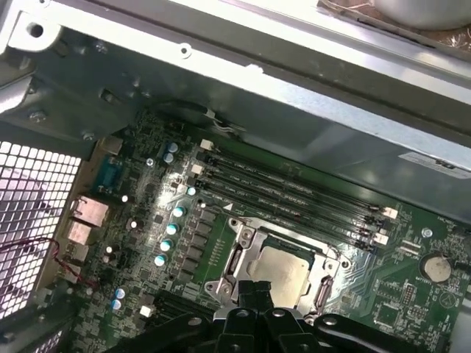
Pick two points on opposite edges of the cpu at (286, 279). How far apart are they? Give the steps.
Actual size ≈ 4.5 cm
Edges: (258, 257), (304, 293)
Size in the image = √((304 - 258)² + (293 - 257)²) = 58 px
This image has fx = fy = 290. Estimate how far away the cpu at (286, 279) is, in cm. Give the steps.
Distance = focal length × actual size / size in the image = 290 × 4.5 / 58 = 22.5 cm
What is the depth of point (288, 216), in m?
0.232
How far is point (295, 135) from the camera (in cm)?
17.0
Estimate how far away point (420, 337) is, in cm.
22.7
